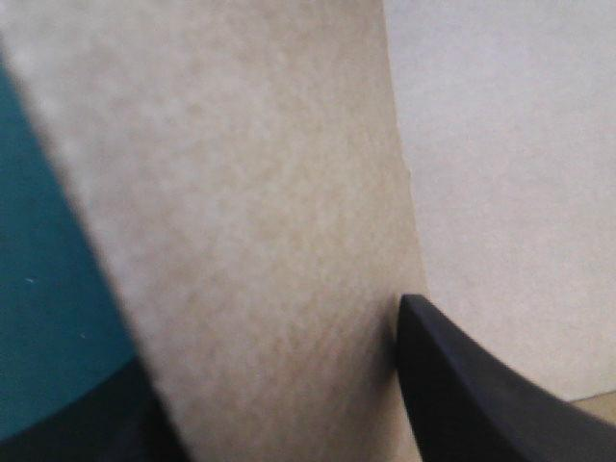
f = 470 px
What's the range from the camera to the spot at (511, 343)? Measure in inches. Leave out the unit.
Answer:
7.8
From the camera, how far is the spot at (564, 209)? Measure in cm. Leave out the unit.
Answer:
18.3
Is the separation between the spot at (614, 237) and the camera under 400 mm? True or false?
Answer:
true
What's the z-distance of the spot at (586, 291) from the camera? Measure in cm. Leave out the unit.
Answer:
19.3
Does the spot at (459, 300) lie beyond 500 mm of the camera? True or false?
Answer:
false
